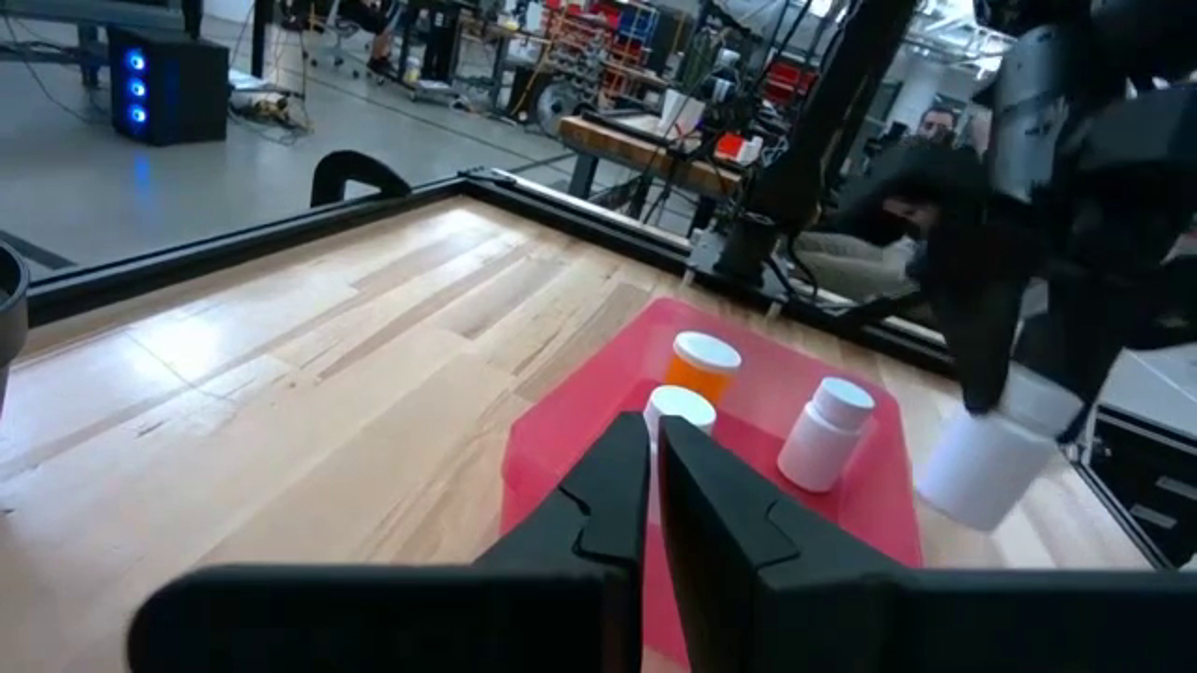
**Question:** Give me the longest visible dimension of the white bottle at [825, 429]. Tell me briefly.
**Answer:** The estimate for the length of the white bottle at [825, 429] is 78 mm.

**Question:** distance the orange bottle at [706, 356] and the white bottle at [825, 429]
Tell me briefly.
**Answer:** From the orange bottle at [706, 356] to the white bottle at [825, 429] it is 90 mm.

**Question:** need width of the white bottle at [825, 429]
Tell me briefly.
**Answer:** The white bottle at [825, 429] measures 39 mm across.

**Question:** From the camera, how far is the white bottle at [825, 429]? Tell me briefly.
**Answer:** From the lens, the white bottle at [825, 429] is about 386 mm away.

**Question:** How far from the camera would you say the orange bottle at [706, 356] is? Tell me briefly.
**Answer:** The camera sees the orange bottle at [706, 356] at a depth of 387 mm.

